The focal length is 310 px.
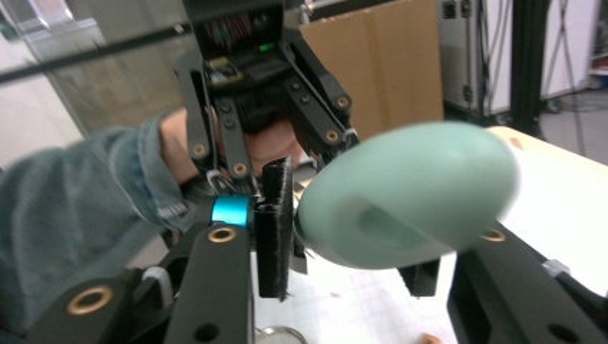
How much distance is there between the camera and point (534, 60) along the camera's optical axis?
1.133m

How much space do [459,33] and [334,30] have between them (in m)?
0.820

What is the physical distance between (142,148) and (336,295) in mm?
248

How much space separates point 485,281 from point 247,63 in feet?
0.500

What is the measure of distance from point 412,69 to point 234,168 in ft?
6.002

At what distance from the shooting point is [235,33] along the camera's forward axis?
16.1cm

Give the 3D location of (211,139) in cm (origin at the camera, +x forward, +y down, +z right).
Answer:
(15.0, -1.5, -4.5)

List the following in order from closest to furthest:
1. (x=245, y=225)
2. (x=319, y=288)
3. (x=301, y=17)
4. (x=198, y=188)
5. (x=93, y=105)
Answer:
(x=245, y=225)
(x=198, y=188)
(x=319, y=288)
(x=301, y=17)
(x=93, y=105)

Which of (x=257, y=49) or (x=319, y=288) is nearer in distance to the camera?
(x=257, y=49)

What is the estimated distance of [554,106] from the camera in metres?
1.970

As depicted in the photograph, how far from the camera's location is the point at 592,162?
1.457ft

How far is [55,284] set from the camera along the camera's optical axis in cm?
27.3

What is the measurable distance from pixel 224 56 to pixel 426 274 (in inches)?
5.89

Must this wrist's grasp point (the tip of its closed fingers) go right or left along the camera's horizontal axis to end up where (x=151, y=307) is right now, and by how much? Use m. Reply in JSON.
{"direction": "left", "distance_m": 0.039}

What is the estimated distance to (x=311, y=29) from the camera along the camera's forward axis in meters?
1.637

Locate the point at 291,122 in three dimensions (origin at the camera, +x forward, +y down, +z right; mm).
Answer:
(194, -30, -8)

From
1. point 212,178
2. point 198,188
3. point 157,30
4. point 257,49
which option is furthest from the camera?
point 157,30

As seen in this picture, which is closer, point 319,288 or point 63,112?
point 319,288

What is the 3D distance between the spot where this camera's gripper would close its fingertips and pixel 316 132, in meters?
0.048

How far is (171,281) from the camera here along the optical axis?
7.0cm

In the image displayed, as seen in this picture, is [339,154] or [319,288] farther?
[319,288]

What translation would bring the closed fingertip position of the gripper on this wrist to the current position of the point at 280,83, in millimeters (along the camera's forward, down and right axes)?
(58, -54, -22)

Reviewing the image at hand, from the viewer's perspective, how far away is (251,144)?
0.668ft

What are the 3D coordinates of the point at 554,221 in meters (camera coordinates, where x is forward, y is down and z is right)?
(0.359, 0.058, 0.290)

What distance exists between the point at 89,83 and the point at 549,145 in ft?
9.372

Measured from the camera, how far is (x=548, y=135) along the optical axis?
5.816 feet

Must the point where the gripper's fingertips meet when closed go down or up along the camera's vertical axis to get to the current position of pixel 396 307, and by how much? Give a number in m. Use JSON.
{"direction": "down", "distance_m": 0.131}
